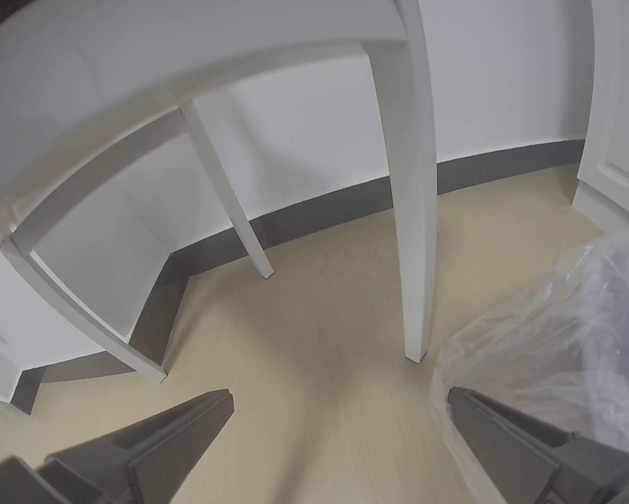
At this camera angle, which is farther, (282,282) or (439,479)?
(282,282)

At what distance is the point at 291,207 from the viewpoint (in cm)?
58.0

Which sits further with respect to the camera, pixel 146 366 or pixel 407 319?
pixel 146 366

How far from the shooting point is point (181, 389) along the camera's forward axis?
0.377 metres

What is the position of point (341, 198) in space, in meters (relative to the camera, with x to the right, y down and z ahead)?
(0.065, -0.132, 0.580)

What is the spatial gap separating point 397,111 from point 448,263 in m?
0.379

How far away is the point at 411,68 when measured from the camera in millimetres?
98

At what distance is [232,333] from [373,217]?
17.14 inches

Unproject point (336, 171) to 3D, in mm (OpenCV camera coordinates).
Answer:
(49, -189, 545)

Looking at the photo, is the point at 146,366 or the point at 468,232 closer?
the point at 146,366

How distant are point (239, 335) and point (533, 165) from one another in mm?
949

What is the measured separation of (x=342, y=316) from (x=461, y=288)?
0.219m

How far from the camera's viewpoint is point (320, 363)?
34.5 cm

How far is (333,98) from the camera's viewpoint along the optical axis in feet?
1.473

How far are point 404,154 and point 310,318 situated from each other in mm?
345

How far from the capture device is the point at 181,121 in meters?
0.324

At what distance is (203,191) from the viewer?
1.743 feet

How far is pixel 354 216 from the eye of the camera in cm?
61.1

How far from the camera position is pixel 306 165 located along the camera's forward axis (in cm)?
52.9

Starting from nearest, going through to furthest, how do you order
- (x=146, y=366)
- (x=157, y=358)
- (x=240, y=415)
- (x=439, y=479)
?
(x=439, y=479), (x=240, y=415), (x=146, y=366), (x=157, y=358)

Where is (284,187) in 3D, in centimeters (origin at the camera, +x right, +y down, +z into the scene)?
(-7.3, -15.2, 55.4)

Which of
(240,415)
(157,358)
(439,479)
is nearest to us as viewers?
(439,479)

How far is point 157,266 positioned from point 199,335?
21.8 centimetres
